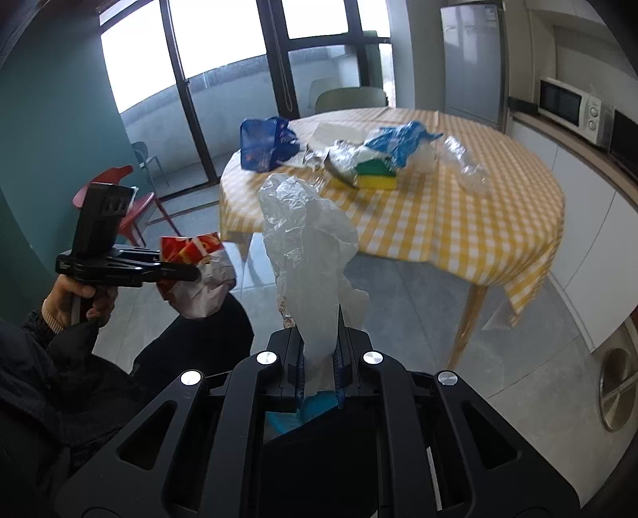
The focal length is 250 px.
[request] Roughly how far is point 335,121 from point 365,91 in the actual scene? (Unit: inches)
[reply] 31.8 in
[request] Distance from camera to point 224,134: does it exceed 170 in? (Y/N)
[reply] N
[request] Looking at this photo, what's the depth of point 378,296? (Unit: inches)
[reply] 42.1 in
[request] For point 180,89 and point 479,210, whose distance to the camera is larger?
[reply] Point 180,89
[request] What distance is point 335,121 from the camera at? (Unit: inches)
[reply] 26.0 in
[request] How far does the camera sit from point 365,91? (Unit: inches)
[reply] 47.3 in
